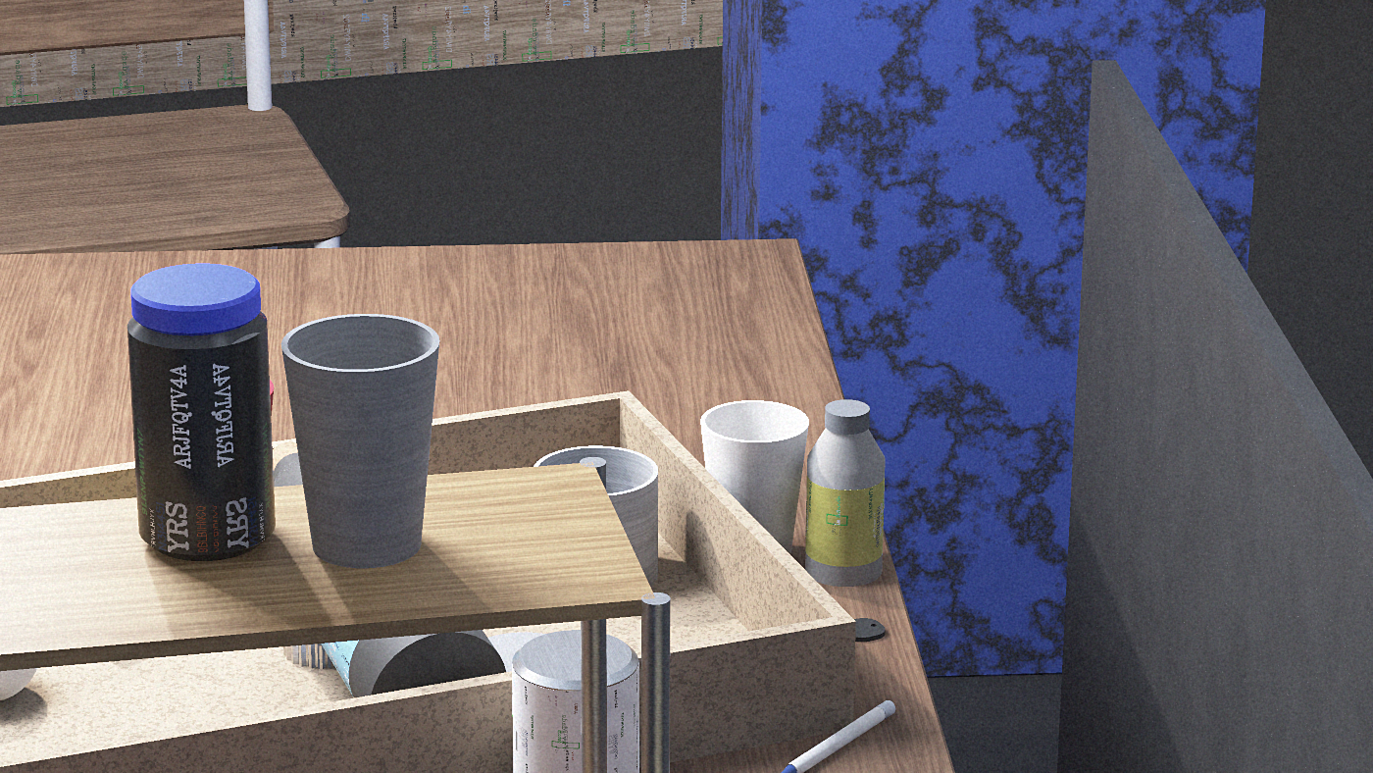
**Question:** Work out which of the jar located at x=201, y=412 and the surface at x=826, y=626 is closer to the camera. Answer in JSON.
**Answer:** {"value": "jar located at x=201, y=412"}

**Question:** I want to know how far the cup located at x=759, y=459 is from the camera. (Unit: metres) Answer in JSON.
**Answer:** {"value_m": 2.44}

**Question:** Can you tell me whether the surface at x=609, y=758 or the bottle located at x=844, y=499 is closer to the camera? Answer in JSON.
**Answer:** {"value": "surface at x=609, y=758"}

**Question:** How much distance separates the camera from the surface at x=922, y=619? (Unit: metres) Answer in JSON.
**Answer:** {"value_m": 3.89}

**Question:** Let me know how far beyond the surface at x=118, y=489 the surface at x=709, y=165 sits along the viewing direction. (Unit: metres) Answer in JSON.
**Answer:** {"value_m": 3.05}

